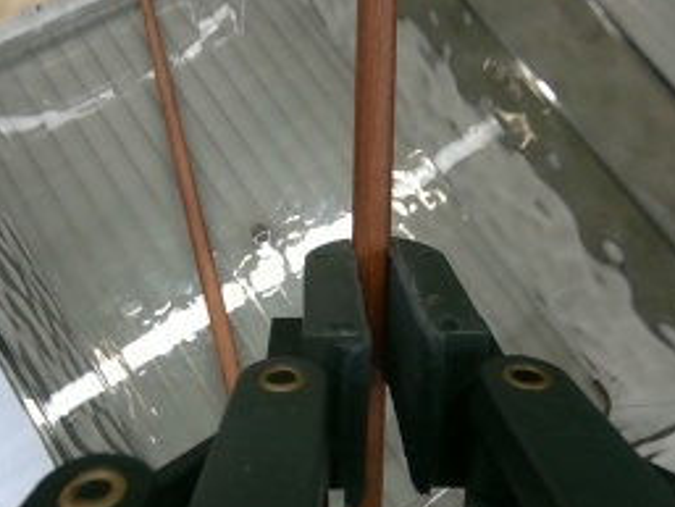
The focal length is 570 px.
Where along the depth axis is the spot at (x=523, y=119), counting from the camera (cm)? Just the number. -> 17.4
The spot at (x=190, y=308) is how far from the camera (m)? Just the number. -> 0.204
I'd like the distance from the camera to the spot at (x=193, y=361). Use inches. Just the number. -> 7.8
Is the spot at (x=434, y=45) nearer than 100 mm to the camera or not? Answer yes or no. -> No
